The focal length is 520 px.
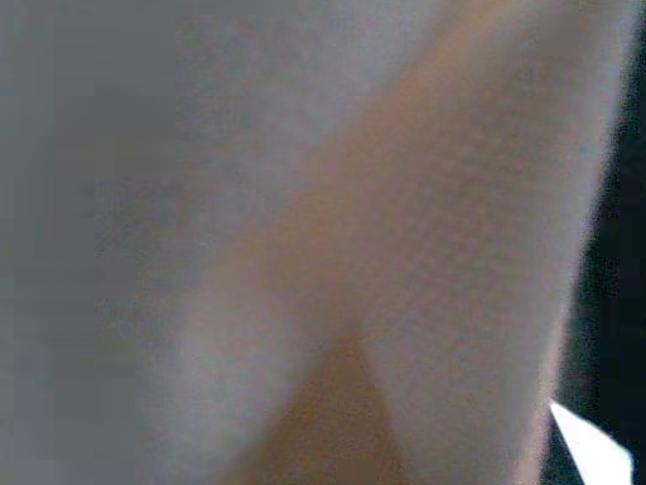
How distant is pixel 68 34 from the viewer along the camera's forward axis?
3.9cm

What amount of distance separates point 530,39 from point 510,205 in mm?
15

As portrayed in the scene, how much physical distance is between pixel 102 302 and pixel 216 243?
0.011 metres

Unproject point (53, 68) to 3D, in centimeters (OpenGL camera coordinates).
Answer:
(-2.1, 1.3, -4.0)

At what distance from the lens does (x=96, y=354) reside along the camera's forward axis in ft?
0.151

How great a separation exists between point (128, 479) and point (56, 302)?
2.2cm

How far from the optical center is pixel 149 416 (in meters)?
0.051

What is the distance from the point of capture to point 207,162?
0.141 feet

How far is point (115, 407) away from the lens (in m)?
0.050

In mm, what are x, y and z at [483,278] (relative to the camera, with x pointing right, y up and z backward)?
(16, -4, -52)

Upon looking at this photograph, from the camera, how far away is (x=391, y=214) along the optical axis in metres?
0.053

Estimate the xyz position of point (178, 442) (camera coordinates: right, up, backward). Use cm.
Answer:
(-1.4, -2.0, -5.2)

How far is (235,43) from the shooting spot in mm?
41

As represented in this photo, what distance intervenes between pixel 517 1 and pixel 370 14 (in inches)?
0.54

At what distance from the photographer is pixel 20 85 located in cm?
4.0

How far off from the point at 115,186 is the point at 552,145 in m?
0.039

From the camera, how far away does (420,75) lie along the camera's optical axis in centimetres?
5.1
